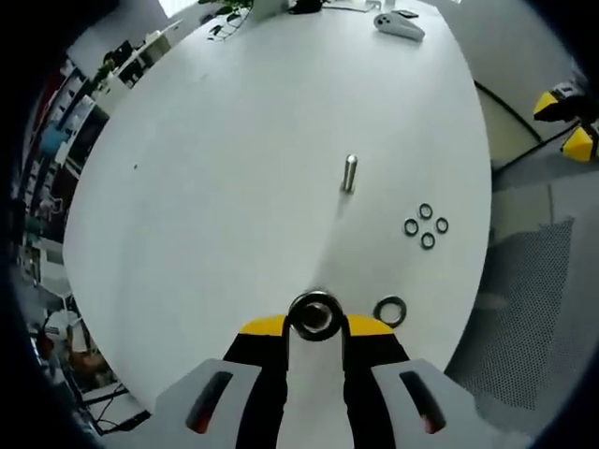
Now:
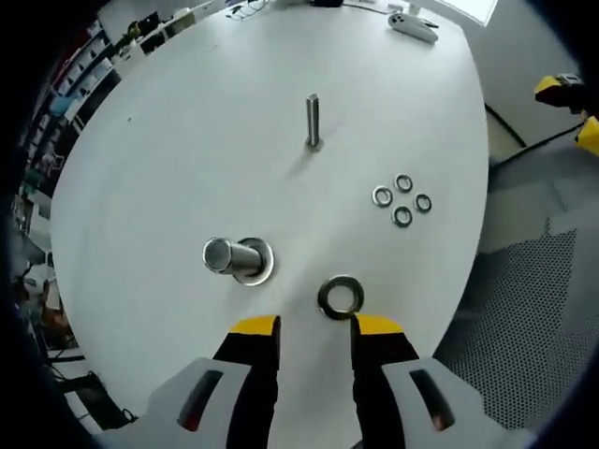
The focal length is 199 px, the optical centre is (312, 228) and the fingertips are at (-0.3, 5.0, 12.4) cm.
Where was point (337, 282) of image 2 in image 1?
[387, 301]
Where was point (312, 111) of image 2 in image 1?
[350, 170]
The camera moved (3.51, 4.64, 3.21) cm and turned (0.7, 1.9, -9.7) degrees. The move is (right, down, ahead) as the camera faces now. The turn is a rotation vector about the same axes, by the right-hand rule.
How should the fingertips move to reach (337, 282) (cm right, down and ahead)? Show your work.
In image 1: (387, 301)
Lens distortion: too large to triangulate
Depth ≈ 15.0 cm
Right of the camera = (x - centre x) · depth / focal length = (337 - 312) · 15.0 / 199 = 1.9 cm
Down from the camera = (y - centre y) · depth / focal length = (282 - 228) · 15.0 / 199 = 4.1 cm
From the fingertips = (right, down, depth) - fingertips = (1.9, 4.1, 15.0) - (-0.3, 5.0, 12.4) = (2.2, -0.9, 2.6) cm
Is that point where the fingertips would close? no
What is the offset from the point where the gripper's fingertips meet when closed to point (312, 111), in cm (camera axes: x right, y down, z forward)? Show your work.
In image 1: (350, 170)
Lens distortion: too large to triangulate
Depth ≈ 13.2 cm
Right of the camera ≈ -0.1 cm
Down from the camera ≈ -8.9 cm
From the fingertips = (right, down, depth) - fingertips = (-0.1, -8.9, 13.2) - (-0.3, 5.0, 12.4) = (0.2, -13.9, 0.8) cm
Is that point where the fingertips would close? no
